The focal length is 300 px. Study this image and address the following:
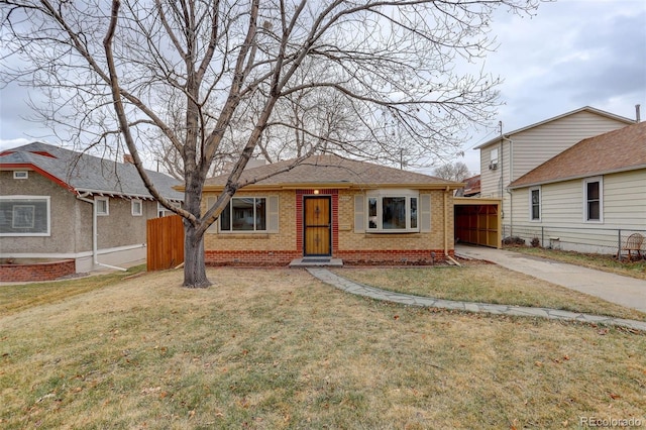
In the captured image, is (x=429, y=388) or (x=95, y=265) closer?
(x=429, y=388)

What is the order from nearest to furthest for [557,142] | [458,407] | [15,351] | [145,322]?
[458,407] → [15,351] → [145,322] → [557,142]

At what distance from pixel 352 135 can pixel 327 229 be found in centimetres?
400

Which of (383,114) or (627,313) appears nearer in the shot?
(627,313)

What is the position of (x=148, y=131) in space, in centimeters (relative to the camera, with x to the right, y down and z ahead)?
(-434, -208, 742)

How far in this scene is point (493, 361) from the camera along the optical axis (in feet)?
11.1

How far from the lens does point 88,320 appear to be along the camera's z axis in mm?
4703

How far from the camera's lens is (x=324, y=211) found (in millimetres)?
10352

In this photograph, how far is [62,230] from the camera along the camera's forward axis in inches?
401

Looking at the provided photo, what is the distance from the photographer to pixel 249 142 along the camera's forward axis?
6.79 meters

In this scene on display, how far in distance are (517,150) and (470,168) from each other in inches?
1427

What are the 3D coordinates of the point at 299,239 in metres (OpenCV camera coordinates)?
(-0.82, 0.85, 10.25)

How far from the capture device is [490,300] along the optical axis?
568cm

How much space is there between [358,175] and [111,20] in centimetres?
691

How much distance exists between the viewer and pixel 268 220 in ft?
33.3

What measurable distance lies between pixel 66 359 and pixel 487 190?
19.1m

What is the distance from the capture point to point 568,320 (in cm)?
463

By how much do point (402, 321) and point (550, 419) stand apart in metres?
2.36

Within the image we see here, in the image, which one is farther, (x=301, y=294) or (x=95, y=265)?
(x=95, y=265)

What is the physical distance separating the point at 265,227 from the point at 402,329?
6728mm

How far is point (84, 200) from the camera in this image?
34.6 feet

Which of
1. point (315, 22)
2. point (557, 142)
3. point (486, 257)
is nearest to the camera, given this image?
point (315, 22)

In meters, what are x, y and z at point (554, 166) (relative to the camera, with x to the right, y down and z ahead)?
(10.63, -2.25, 13.65)
